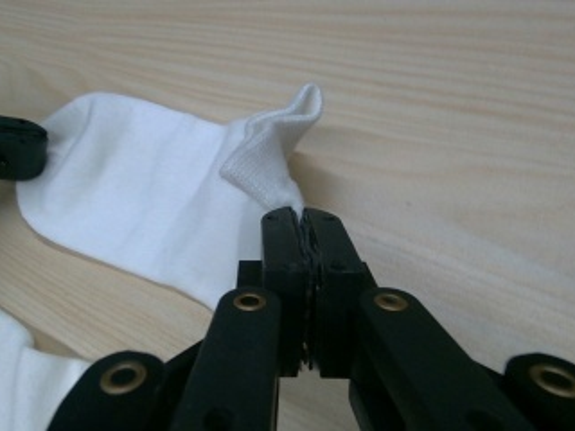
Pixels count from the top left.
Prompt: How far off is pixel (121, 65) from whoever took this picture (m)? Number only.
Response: 0.226

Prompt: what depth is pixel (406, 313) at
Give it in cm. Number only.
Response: 6.8

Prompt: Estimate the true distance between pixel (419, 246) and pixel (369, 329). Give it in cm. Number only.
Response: 8.5

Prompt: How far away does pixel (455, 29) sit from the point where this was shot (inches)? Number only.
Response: 7.5

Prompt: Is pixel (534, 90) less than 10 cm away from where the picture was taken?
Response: Nope

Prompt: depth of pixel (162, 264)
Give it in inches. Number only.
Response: 6.2

